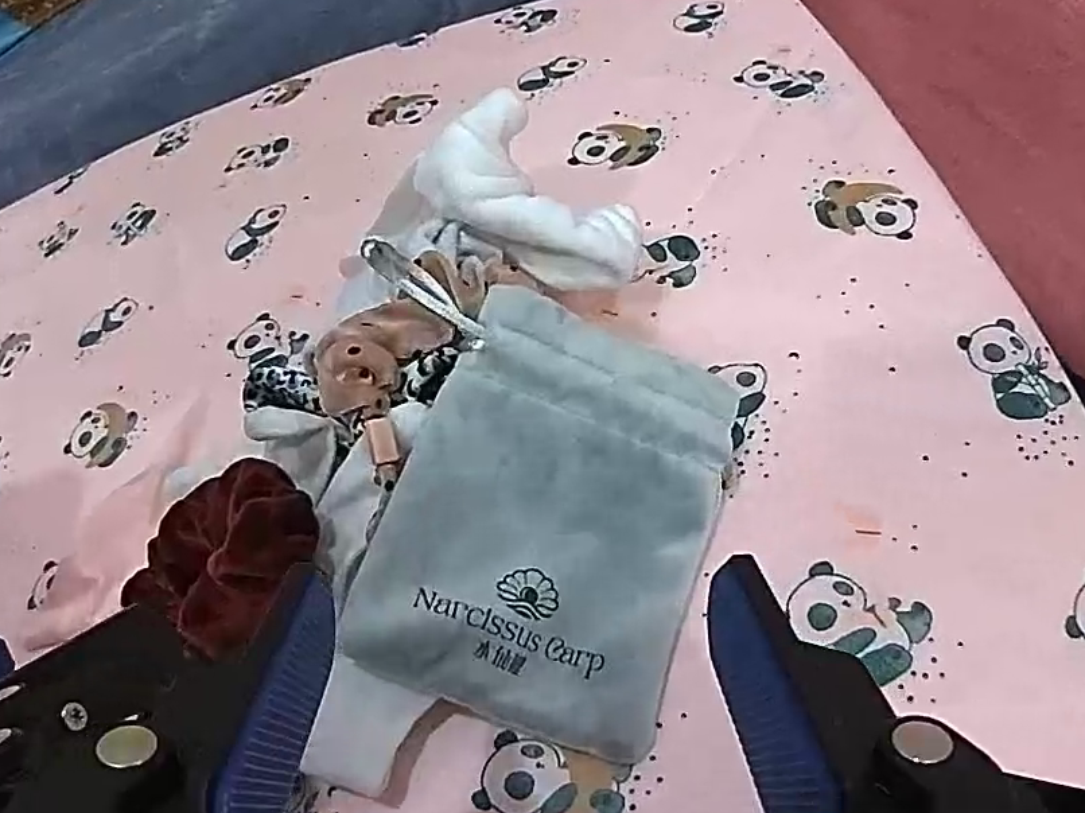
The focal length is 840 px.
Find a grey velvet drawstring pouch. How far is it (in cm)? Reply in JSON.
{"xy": [527, 572], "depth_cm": 18.7}
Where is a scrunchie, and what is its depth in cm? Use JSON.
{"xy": [228, 543], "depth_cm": 18.2}
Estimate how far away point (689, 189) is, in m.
0.282
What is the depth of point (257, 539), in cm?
18.5
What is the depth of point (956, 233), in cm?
23.6
